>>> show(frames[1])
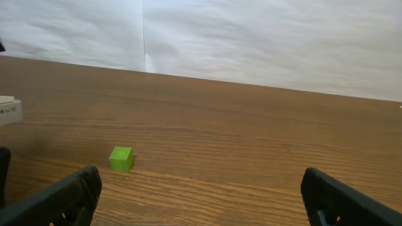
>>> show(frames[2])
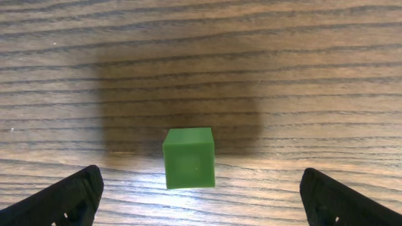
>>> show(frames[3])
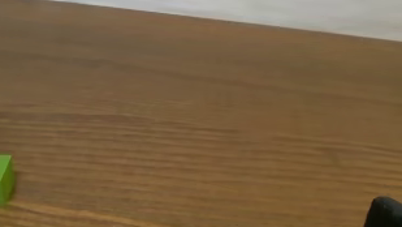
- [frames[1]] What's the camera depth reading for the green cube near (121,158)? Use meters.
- 0.31 m
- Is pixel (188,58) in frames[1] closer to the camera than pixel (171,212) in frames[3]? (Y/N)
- N
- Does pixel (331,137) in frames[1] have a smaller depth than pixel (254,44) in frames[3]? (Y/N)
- Y
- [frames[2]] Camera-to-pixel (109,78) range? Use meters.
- 0.13 m
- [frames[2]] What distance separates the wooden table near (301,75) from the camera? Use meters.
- 0.13 m
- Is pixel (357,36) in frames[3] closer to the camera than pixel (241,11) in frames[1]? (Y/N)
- N
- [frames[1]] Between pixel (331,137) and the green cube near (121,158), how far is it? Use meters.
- 0.42 m
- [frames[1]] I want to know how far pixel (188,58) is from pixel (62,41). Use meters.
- 0.39 m
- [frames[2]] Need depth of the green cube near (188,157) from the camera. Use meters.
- 0.11 m
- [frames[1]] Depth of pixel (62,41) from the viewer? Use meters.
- 0.62 m
